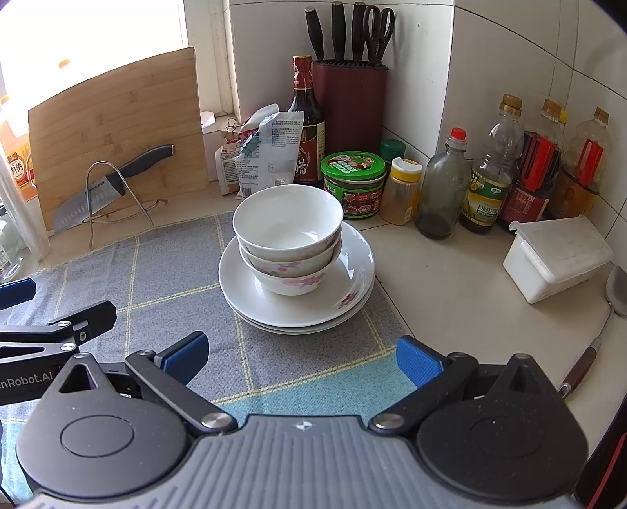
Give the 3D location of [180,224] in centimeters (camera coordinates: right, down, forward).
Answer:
(-20.8, -7.3, 46.3)

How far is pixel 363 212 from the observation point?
44.3 cm

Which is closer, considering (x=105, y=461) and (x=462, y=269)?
(x=105, y=461)

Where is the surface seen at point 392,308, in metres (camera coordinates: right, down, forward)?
(0.107, 0.048, 0.338)

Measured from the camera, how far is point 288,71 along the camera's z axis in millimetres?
452

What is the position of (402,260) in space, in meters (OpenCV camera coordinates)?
(0.139, -0.011, 0.392)

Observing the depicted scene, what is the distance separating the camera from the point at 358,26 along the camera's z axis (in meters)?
0.369

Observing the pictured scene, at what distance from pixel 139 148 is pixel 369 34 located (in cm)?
43.7

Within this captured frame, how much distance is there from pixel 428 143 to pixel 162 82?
1.411ft

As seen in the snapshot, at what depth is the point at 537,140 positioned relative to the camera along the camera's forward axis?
31.0cm

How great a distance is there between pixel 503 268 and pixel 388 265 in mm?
196

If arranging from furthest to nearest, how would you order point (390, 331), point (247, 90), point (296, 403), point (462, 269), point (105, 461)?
point (247, 90), point (462, 269), point (390, 331), point (296, 403), point (105, 461)

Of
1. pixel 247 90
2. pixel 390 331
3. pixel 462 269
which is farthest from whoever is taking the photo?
pixel 247 90

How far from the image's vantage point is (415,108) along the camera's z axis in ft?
1.269

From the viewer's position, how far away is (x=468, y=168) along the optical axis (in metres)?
0.339

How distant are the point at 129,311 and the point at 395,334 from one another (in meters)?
0.336

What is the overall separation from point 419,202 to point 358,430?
0.423m

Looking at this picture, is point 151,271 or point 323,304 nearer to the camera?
point 323,304

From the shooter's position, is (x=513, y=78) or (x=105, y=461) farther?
(x=513, y=78)

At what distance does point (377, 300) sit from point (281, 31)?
0.481 metres

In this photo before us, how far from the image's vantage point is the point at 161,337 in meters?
0.314

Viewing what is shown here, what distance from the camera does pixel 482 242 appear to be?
1.365 feet

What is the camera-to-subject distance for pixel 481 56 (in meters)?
0.266
